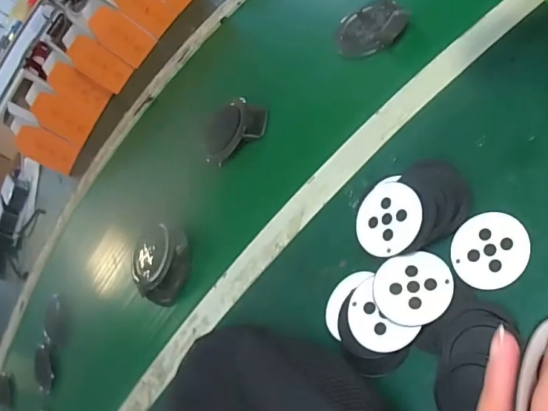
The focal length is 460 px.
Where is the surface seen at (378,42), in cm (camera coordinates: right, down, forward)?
(10.6, -18.4, 47.9)

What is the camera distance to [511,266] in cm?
30.6

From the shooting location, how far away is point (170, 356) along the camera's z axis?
51.1cm

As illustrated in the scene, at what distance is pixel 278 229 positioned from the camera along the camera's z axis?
1.524ft

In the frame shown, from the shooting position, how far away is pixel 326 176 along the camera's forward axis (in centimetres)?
44.8

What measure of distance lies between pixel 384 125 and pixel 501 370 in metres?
0.327

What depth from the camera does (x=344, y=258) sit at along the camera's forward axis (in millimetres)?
403

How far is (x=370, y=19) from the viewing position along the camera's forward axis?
0.504m

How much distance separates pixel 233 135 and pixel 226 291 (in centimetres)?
18.5

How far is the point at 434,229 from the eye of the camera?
1.119ft

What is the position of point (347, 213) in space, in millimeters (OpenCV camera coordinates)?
(68, 8, 418)

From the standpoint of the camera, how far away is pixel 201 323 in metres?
0.493

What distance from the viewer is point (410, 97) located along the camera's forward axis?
16.53 inches

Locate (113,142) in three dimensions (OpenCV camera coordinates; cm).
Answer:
(-29.9, -11.4, 78.6)

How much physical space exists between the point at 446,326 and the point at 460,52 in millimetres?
268
